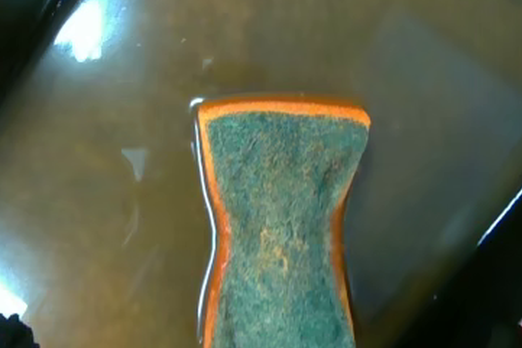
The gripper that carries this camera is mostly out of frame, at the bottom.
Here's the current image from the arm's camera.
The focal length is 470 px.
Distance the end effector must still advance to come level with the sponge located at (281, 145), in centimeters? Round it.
6 centimeters

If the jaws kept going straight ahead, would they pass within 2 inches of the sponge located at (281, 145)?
Yes

